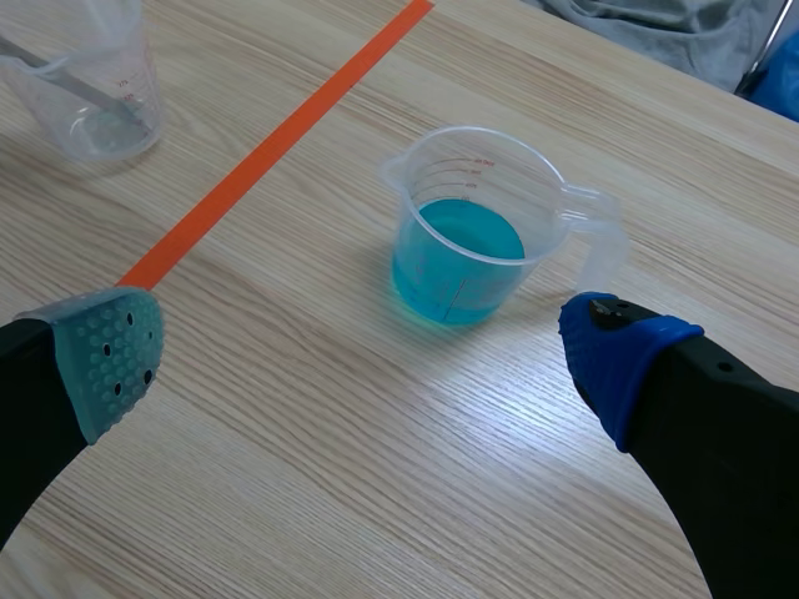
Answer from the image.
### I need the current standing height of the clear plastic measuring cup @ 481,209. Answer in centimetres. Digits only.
8.7

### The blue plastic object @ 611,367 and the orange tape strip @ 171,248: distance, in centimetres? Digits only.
29.2

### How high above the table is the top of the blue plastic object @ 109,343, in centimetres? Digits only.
19.8

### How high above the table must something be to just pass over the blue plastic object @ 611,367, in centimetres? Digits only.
20.8

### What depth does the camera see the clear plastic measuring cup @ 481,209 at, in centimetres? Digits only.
30.9

